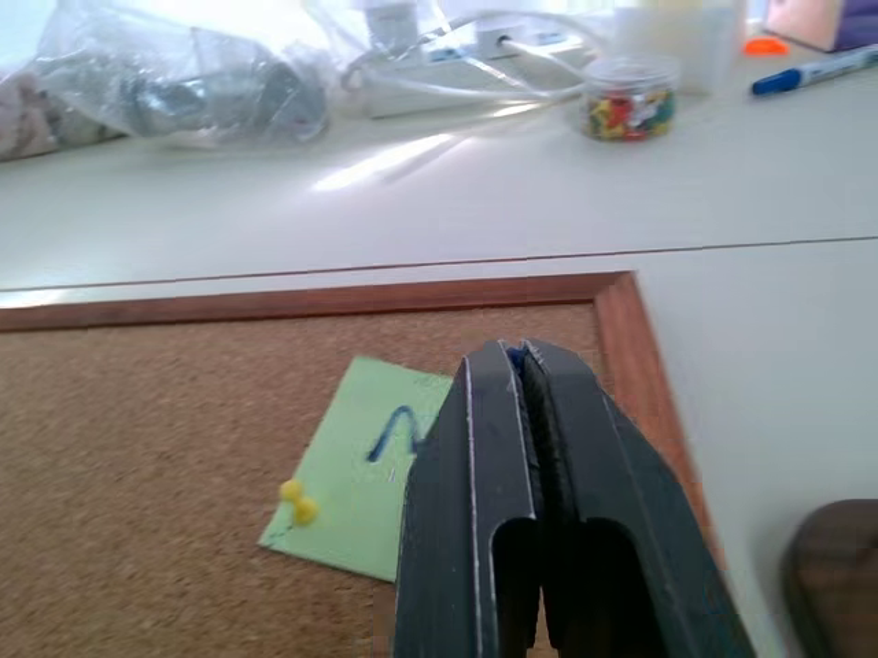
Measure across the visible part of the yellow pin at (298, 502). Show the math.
Actual size ≈ 1.4 cm
Opposite edges: (286, 481), (310, 523)
Size in pixels = √((310 − 286)² + (523 − 481)²) = 48 px
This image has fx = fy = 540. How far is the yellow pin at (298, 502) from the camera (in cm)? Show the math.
Distance from the camera = focal length × actual size / size in pixels = 540 × 1.4 / 48 = 15.8 cm
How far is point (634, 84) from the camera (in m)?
0.339
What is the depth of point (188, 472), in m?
0.174
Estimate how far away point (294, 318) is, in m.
0.232
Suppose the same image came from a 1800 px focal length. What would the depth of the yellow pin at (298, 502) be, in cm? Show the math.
Distance from the camera = focal length × actual size / size in pixels = 1800 × 1.4 / 48 = 52.5 cm
